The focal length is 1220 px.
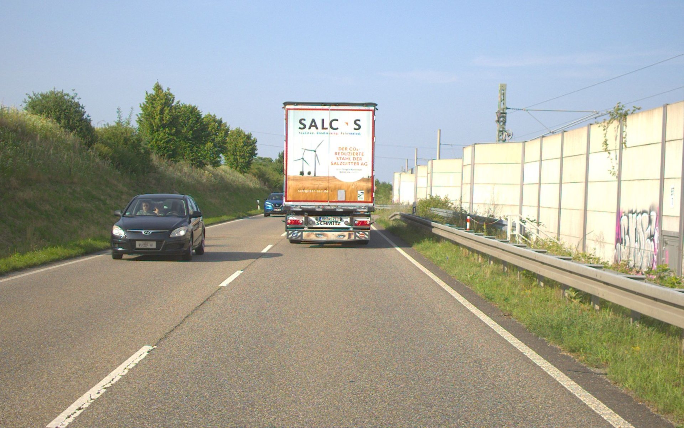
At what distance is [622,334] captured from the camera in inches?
502

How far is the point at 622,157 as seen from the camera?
130 ft

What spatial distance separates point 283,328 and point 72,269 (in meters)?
9.86

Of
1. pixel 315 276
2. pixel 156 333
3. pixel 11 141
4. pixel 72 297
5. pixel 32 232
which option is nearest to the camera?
pixel 156 333

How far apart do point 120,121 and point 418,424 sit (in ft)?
224

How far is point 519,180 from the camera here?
196 ft

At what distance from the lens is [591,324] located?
13.0 m

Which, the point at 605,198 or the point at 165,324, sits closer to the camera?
the point at 165,324

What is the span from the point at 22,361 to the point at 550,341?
5409mm

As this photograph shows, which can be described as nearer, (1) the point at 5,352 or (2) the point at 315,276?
(1) the point at 5,352

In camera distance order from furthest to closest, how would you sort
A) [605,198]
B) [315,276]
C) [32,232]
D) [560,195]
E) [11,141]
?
[560,195]
[11,141]
[605,198]
[32,232]
[315,276]

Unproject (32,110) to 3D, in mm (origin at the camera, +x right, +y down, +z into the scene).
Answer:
(-14752, -4736, 58600)

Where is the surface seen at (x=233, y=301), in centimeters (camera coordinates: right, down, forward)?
(-145, 125, 1670)

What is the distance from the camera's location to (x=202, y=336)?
41.2ft

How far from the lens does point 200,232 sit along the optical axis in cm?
2768

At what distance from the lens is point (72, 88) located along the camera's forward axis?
219 feet

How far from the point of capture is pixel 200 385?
31.0 ft

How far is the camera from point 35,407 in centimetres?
848

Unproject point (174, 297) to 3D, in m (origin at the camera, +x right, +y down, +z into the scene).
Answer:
(-2.31, 1.22, 17.06)

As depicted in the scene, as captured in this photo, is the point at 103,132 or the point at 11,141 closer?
the point at 11,141

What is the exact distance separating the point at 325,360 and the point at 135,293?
7287 mm

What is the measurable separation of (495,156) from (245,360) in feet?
170

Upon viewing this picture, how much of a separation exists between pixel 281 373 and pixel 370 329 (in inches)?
136
